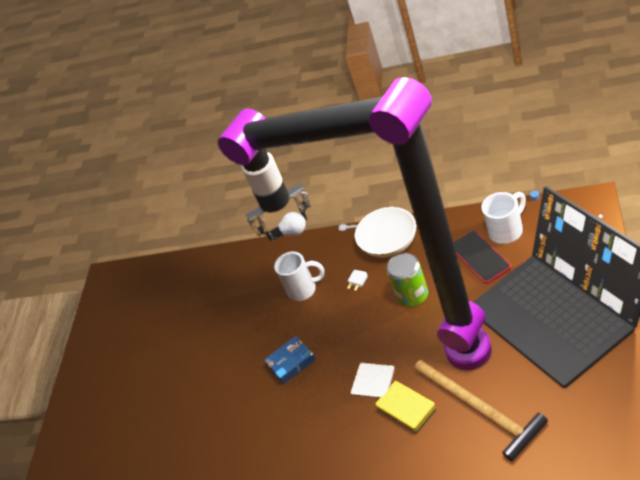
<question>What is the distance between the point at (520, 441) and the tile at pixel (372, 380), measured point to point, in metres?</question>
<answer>0.36 metres</answer>
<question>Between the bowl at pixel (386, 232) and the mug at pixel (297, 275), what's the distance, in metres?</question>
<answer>0.27 metres</answer>
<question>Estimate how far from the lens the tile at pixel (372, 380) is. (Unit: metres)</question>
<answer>2.03 metres</answer>
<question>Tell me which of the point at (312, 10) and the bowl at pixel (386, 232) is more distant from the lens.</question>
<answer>The point at (312, 10)</answer>
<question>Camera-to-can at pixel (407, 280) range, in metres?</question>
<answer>2.07 metres</answer>
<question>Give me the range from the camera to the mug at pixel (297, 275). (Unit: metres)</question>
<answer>2.19 metres</answer>
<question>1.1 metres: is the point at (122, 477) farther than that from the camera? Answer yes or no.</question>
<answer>Yes</answer>
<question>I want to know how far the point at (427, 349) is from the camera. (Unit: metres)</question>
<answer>2.05 metres</answer>
